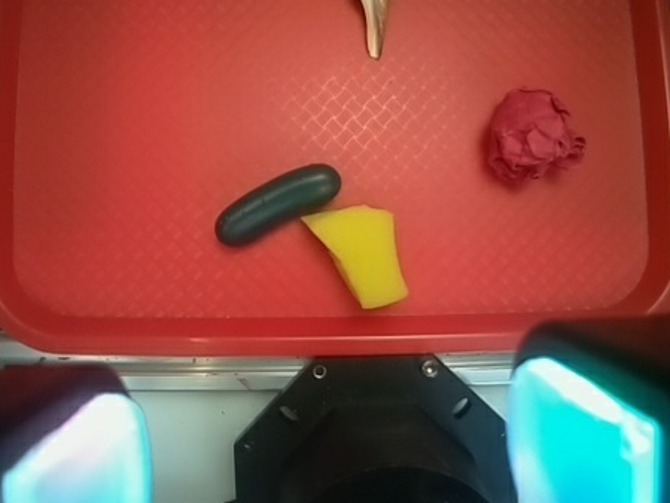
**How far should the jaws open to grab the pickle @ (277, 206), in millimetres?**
I'd put it at 23 mm.

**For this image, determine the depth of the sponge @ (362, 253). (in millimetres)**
Around 244 mm.

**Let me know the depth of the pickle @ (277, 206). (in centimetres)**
Roughly 25.5 cm from the viewpoint.

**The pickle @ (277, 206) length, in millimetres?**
71 mm.

